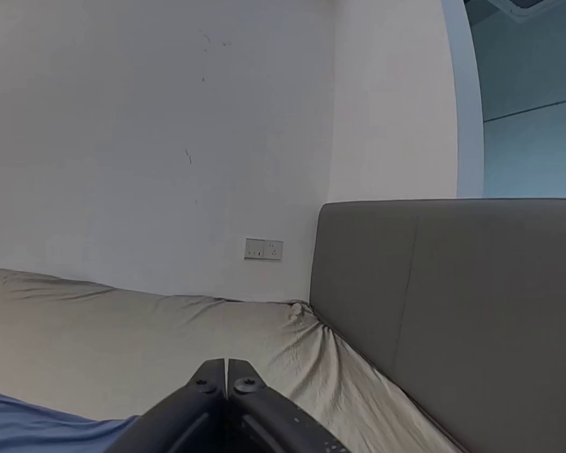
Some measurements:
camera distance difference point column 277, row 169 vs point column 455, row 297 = 853 millimetres
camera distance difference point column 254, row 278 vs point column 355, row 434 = 897 millimetres
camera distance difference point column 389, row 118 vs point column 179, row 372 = 319 millimetres
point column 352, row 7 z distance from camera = 1258 millimetres
